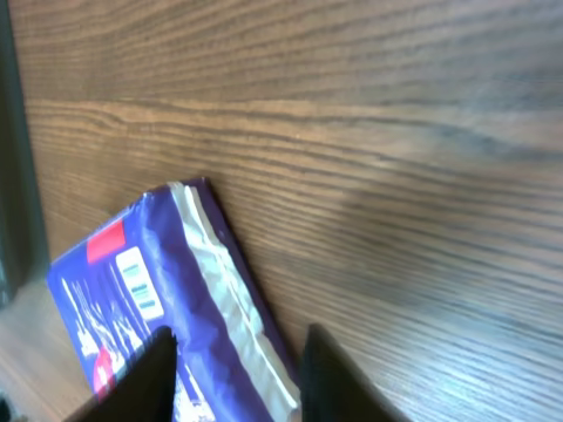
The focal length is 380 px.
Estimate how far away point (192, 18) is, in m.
0.192
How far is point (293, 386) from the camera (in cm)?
18.6
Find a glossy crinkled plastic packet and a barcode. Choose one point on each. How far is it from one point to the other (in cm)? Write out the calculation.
Glossy crinkled plastic packet: pixel (155, 273), depth ≈ 16.9 cm
Barcode: pixel (129, 259), depth ≈ 17.6 cm
Offset in the image plane ≈ 1.4 cm
Depth offset = 17.6 - 16.9 = 0.7 cm
Distance = √(offset in the image plane² + depth offset²) = √(1.4² + 0.7²) = 1.6 cm
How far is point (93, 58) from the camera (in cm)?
24.8
